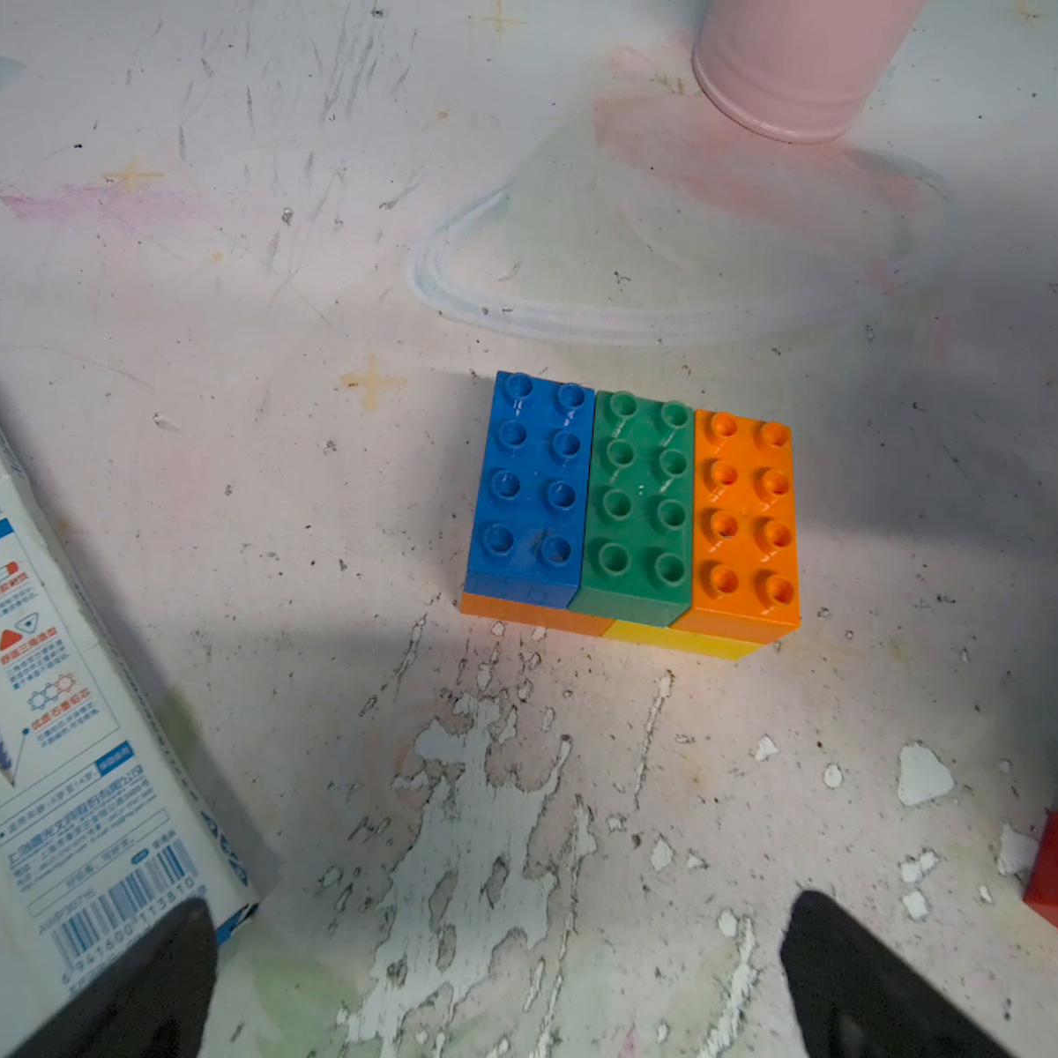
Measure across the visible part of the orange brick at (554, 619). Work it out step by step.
Physical size ~ 4.8 cm
Opposite edges: (461, 603), (607, 629)
Apparent size = sqrt((607 - 461)**2 + (629 - 603)**2) = 148 px
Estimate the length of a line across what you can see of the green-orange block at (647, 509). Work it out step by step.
Physical size ~ 3.0 cm
Opposite edges: (589, 502), (692, 516)
Apparent size = sqrt((692 - 589)**2 + (516 - 502)**2) = 104 px
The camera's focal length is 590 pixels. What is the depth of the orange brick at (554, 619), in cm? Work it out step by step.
Distance = focal length * physical size / apparent size = 590 * 4.8 / 148 = 19.1 cm
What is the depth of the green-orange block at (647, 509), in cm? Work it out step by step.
Distance = focal length * physical size / apparent size = 590 * 3.0 / 104 = 17.0 cm
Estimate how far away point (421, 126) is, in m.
0.276
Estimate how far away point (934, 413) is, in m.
0.249
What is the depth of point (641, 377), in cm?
24.0
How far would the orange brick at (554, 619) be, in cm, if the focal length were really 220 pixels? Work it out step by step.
Distance = focal length * physical size / apparent size = 220 * 4.8 / 148 = 7.1 cm
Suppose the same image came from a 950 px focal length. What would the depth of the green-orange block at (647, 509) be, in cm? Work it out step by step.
Distance = focal length * physical size / apparent size = 950 * 3.0 / 104 = 27.4 cm
